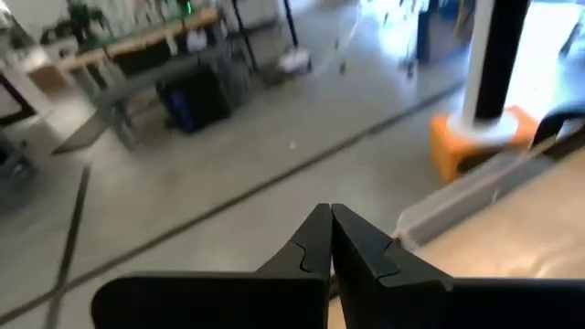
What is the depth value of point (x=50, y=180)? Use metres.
about 2.66m
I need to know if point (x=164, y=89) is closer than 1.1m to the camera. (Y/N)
N
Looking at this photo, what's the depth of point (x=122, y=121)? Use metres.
about 2.55m
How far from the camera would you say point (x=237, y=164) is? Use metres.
about 2.16m
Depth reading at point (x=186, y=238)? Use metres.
about 1.72m
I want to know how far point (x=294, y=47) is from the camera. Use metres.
about 3.64m
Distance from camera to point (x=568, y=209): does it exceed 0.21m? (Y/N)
Y
